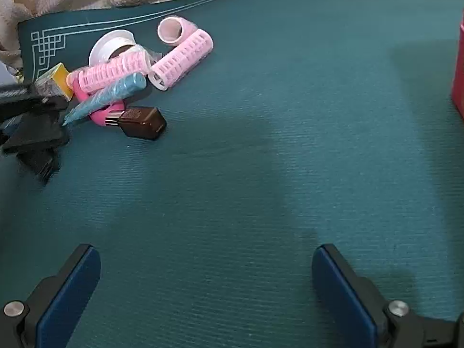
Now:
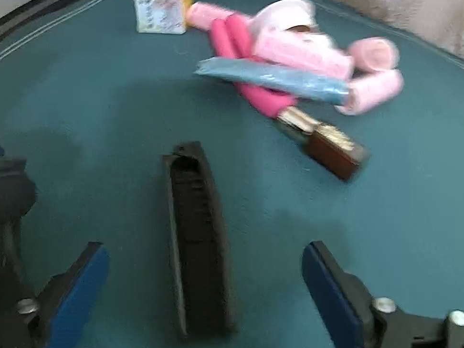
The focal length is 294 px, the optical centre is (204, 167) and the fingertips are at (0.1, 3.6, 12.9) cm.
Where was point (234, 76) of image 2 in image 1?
[80, 114]
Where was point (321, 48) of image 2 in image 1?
[121, 59]
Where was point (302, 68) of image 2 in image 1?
[114, 81]
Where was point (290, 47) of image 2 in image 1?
[98, 74]
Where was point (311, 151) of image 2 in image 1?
[128, 133]
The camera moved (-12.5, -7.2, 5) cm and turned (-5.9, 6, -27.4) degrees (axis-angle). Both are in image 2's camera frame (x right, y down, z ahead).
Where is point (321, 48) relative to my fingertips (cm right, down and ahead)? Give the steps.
Match in image 1: (121, 59)
Lens distortion: too large to triangulate
Depth by eye ~ 18.4 cm
Right of the camera ~ 8.2 cm
Down from the camera ~ -8.4 cm
From the fingertips = (right, down, depth) - fingertips = (8.2, -8.4, 18.4) - (0.1, 3.6, 12.9) = (8.1, -12.0, 5.5) cm
Between the fingers? no
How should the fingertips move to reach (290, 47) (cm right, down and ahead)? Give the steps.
Match in image 1: (98, 74)
Lens distortion: too large to triangulate
Depth by eye ~ 18.4 cm
Right of the camera ~ 5.9 cm
Down from the camera ~ -8.3 cm
From the fingertips = (right, down, depth) - fingertips = (5.9, -8.3, 18.4) - (0.1, 3.6, 12.9) = (5.8, -11.9, 5.5) cm
Between the fingers? no
